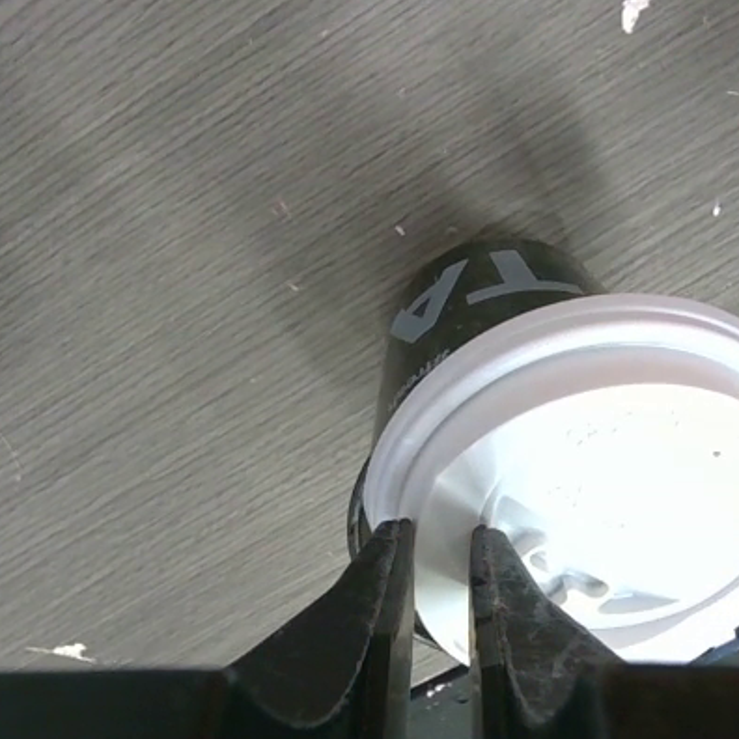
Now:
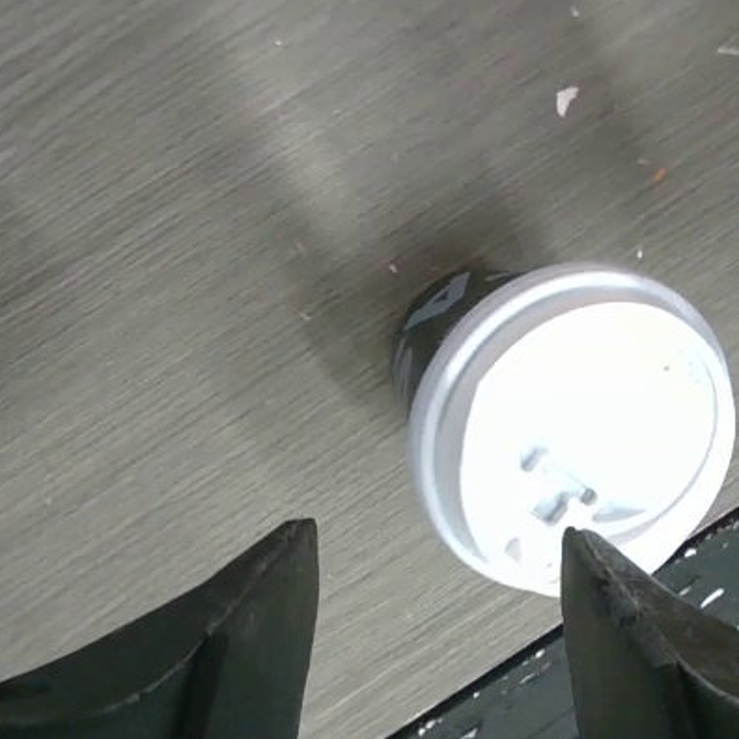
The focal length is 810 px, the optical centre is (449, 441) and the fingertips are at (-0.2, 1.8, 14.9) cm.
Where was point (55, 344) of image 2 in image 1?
[2, 318]
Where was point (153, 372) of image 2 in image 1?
[118, 348]
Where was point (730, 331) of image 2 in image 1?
out of view
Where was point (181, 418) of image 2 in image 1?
[155, 396]
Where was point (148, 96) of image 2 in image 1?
[78, 17]
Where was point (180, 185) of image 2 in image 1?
[129, 133]
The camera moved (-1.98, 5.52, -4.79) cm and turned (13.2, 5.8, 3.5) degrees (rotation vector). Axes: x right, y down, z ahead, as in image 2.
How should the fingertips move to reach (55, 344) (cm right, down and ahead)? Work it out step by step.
In image 1: (2, 318)
Lens distortion: small
Corrected for the turn = (2, 318) rotated by (-13.2, -5.8, -3.5) degrees = (-111, 536)
Parallax in y = 536 − 344 = 192 px
Pixels from centre = 536 − 441 = 95 px
Depth = (focal length × move down − pixels from centre × move ahead) ÷ parallax = (810 × 5.52 − 95 × (-4.79)) ÷ 192 = (4471.2 − (-455.05)) ÷ 192 = 4926.25 ÷ 192 = 25.7 cm
Right of the camera ≈ -12.6 cm
Down from the camera ≈ -3.1 cm
Offset = (right, down, depth) − fingertips = (-12.6, -3.1, 25.7) − (-0.2, 1.8, 14.9) = (-12.4, -4.9, 10.8) cm
Would closing now pinch that exact spot? no
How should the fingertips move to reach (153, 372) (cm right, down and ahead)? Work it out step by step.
In image 1: (118, 348)
Lens distortion: small
Corrected for the turn = (118, 348) rotated by (-13.2, -5.8, -3.5) degrees = (17, 560)
Parallax in y = 560 − 372 = 188 px
Pixels from centre = 560 − 441 = 119 px
Depth = (focal length × move down − pixels from centre × move ahead) ÷ parallax = (810 × 5.52 − 119 × (-4.79)) ÷ 188 = (4471.2 − (-570.01)) ÷ 188 = 5041.21 ÷ 188 = 26.8 cm
Right of the camera = (x − centre x) × depth ÷ focal length = (153 − 449) × 26.8 ÷ 810 = -9.8 cm
Down from the camera = (y − centre y) × depth ÷ focal length = (372 − 441) × 26.8 ÷ 810 = -2.3 cm
Offset = (right, down, depth) − fingertips = (-9.8, -2.3, 26.8) − (-0.2, 1.8, 14.9) = (-9.6, -4.1, 11.9) cm
Would closing now pinch that exact spot? no
